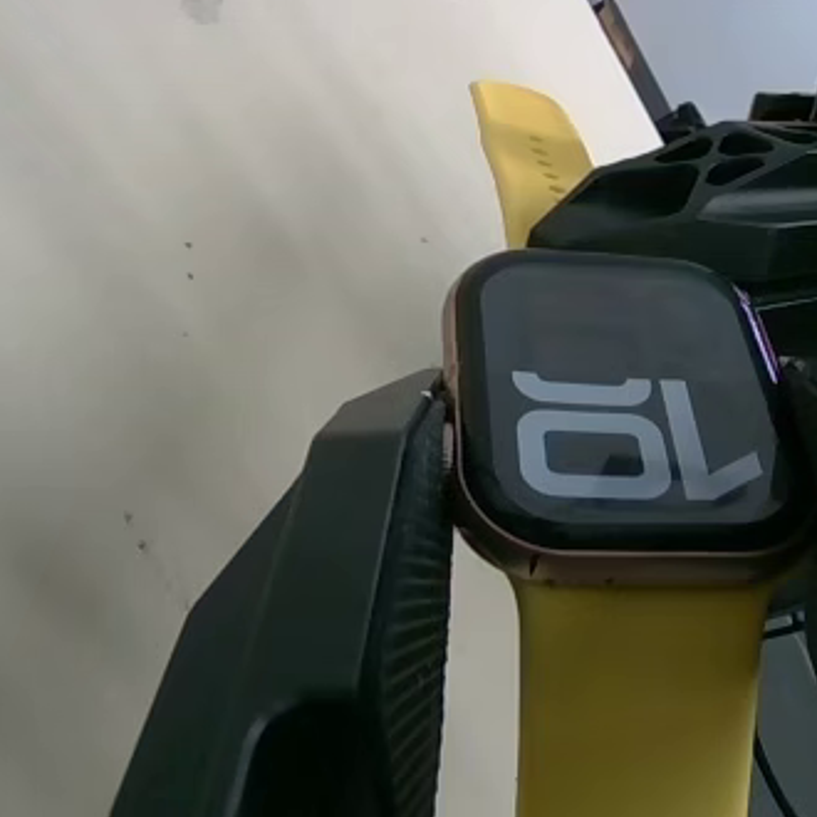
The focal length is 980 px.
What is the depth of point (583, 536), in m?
0.083
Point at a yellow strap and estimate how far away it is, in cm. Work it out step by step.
Location: (639, 679)
Edges: (522, 739), (752, 741)
Span in pixels = √((752 - 522)² + (741 - 739)²) = 230 px
Actual span ≈ 2.2 cm
Depth = focal length · actual span / span in pixels = 980 · 2.2 / 230 = 9.4 cm
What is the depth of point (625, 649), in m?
0.088
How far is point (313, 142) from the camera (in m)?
0.254
